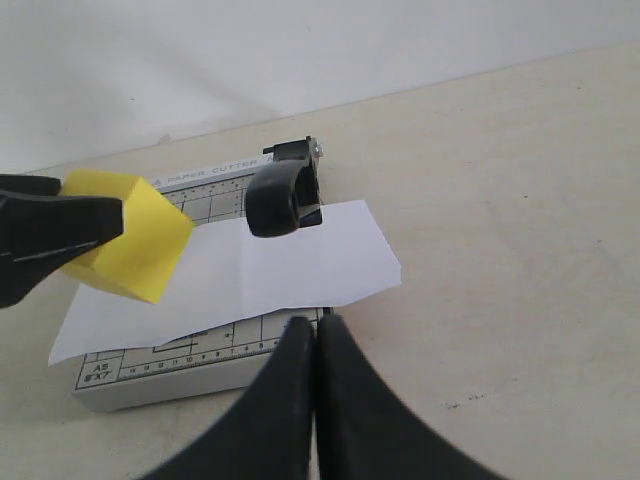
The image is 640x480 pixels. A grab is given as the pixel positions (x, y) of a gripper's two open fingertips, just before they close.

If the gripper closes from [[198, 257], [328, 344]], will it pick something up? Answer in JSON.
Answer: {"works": false, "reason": "slips"}

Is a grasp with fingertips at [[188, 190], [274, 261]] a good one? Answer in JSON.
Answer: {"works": false, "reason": "finger_hits_object"}

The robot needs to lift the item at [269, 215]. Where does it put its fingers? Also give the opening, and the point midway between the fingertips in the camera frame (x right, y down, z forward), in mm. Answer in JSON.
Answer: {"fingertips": [[245, 229], [337, 216]], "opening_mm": 40, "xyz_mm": [-10, 4, 207]}

